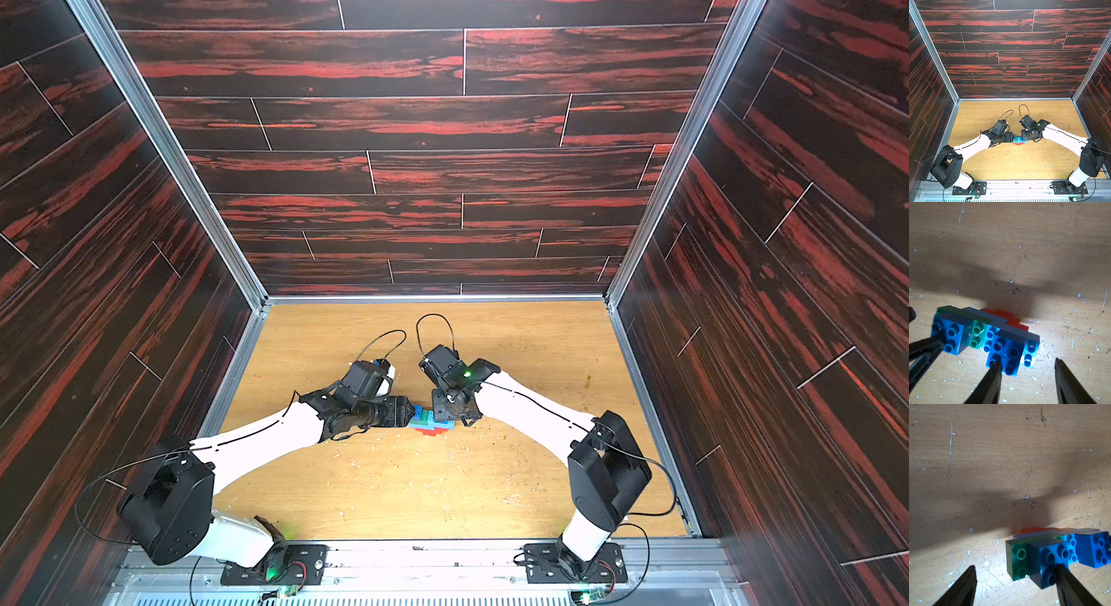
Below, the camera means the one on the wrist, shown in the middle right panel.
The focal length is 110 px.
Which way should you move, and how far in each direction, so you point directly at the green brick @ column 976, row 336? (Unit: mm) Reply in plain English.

Correction is 52 millimeters left and 4 millimeters up.

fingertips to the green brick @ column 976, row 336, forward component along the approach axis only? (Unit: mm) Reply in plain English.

29 millimeters more.

